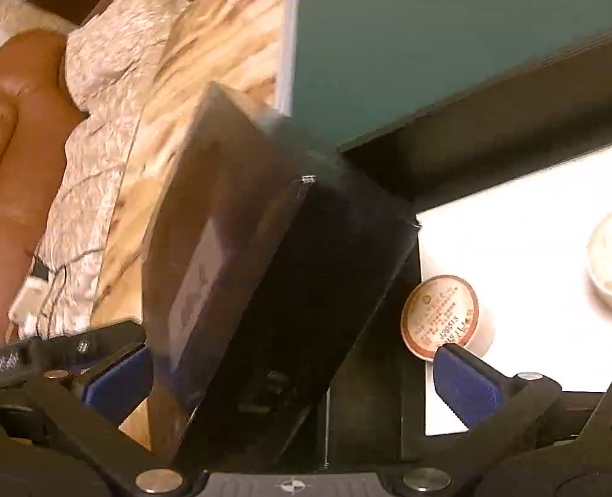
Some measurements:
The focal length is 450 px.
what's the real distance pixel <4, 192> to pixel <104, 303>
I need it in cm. around 110.7 cm
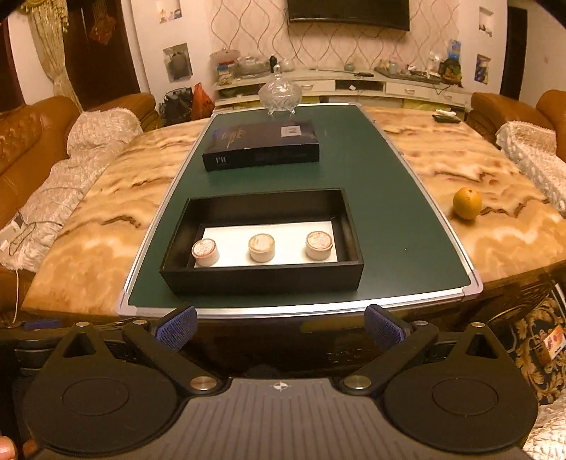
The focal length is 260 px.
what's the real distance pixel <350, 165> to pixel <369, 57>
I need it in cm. around 216.3 cm
